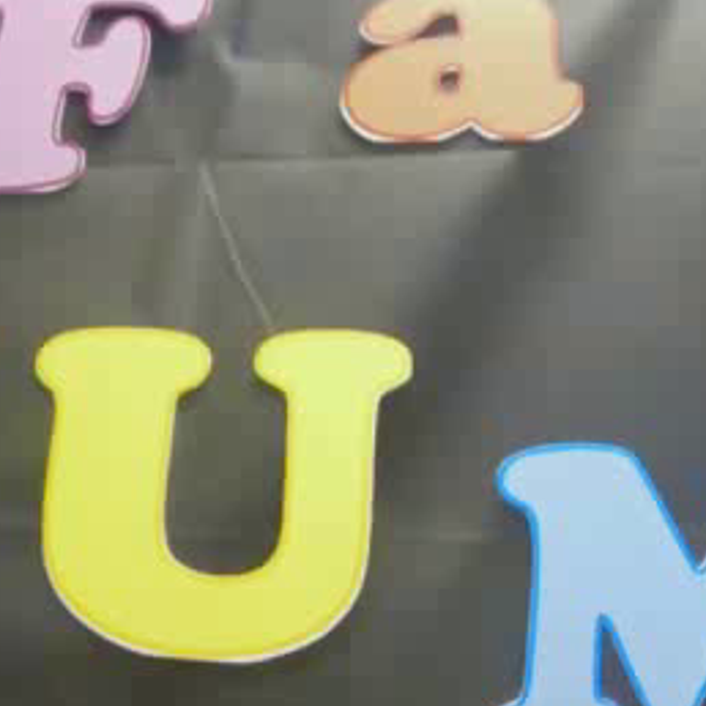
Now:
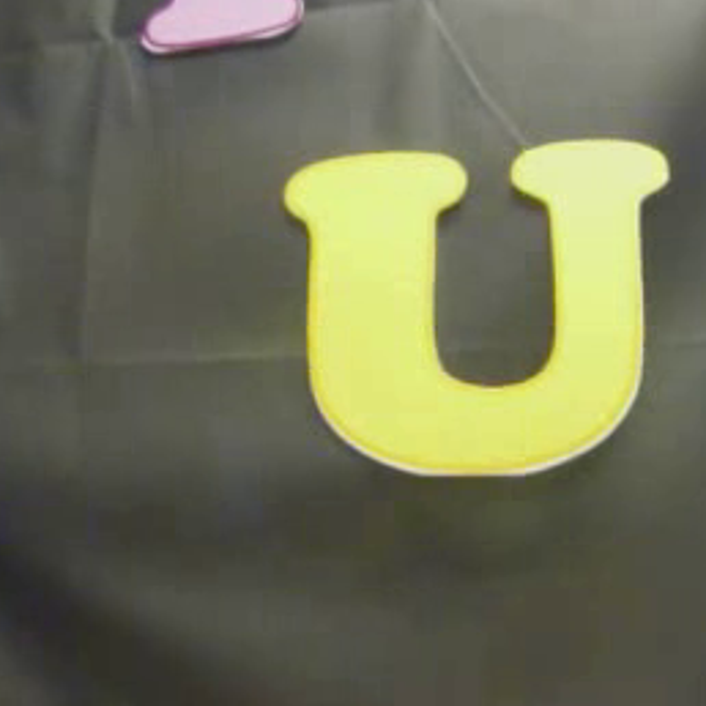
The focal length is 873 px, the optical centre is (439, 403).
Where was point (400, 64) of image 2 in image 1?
[168, 232]
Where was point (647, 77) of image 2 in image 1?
[409, 262]
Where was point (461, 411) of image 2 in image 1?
[186, 597]
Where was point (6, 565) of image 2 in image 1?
out of view
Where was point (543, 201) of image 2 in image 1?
[283, 391]
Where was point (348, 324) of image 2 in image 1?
[83, 500]
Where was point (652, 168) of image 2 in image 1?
[397, 362]
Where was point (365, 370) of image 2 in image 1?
[96, 548]
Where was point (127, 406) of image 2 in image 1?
out of view
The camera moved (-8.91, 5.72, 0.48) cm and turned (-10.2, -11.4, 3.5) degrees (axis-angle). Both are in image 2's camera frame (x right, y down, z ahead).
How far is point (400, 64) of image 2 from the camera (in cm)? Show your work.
In image 1: (168, 232)
Lens distortion: too large to triangulate
Depth ≈ 86.8 cm
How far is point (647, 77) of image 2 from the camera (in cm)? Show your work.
In image 1: (409, 262)
Lens distortion: too large to triangulate
Depth ≈ 82.9 cm
